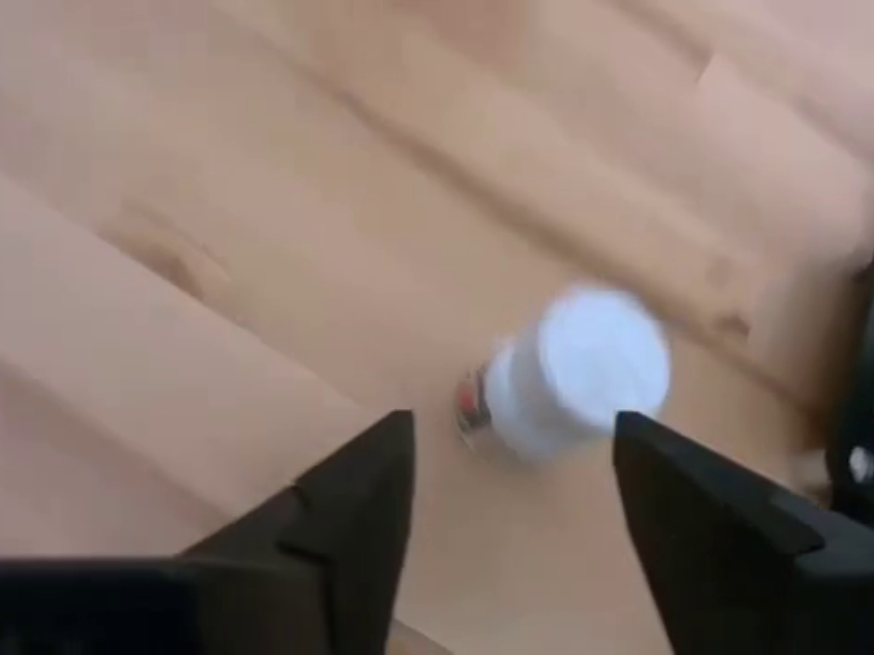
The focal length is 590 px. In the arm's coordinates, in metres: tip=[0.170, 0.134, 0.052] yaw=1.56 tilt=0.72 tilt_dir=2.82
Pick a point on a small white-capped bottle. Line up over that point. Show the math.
Small white-capped bottle: at (565, 375)
Spot straight below the gripper: (439, 468)
Error right in the image ≈ 0.013 m
Error up in the image ≈ 0.014 m
Image right, in the arm's axes = (cos(yaw), sin(yaw)) = (cos(1.56), sin(1.56)) = (0.011, 1.000)
Image up, in the arm's axes = (-sin(yaw), cos(yaw)) = (-1.000, 0.011)
Move = error right × image right + error up × image up = 0.013 × (0.011, 1.000) + 0.014 × (-1.000, 0.011) = (-0.014, 0.013) m
New position = tip + move = (0.170, 0.134) + (-0.014, 0.013) = (0.156, 0.147) m
Length of the move = √((-0.014)² + 0.013²) = 0.019 m
Lined up before the move (within 0.02 m)? 0.019 < 0.02, so yes
